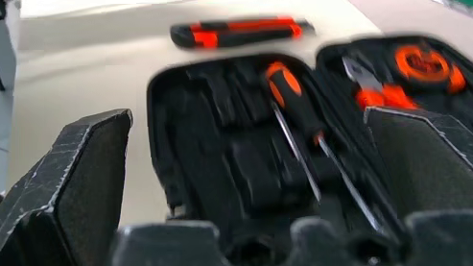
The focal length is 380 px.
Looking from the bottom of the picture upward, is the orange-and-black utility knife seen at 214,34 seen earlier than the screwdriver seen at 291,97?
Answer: no
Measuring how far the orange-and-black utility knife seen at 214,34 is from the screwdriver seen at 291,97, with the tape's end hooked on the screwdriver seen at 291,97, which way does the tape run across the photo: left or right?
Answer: left
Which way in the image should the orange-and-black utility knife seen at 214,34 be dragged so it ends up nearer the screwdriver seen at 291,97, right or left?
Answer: right
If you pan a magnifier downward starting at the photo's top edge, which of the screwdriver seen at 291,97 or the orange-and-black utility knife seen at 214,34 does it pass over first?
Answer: the orange-and-black utility knife
